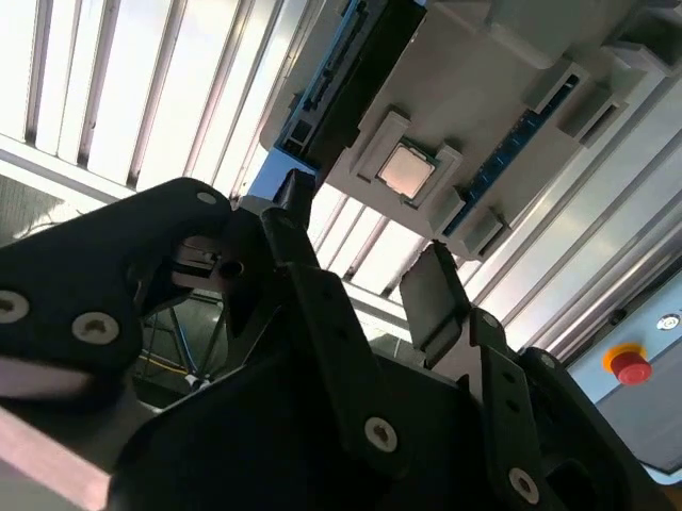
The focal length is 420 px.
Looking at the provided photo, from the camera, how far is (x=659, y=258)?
1.208 feet

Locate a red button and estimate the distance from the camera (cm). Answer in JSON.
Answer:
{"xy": [631, 365], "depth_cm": 36.3}

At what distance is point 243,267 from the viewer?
0.340 feet

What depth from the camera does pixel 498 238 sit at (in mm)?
327

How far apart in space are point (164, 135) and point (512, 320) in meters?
0.351

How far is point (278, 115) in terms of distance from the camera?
11.75 inches

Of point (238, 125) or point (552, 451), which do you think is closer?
point (552, 451)

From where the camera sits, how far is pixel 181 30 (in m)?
0.284

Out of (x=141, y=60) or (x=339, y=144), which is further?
(x=141, y=60)

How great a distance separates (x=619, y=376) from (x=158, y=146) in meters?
0.436

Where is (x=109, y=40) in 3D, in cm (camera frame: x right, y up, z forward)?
(-15.9, 14.7, 28.9)

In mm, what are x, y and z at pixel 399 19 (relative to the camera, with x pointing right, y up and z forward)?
(20, 79, 142)

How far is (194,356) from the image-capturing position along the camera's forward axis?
155.2 centimetres

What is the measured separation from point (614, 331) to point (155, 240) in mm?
413

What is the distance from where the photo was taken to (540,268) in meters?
0.377

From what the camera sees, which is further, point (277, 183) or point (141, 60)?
point (141, 60)

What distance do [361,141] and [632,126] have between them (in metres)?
0.201

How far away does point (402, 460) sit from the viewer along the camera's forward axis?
0.063 m
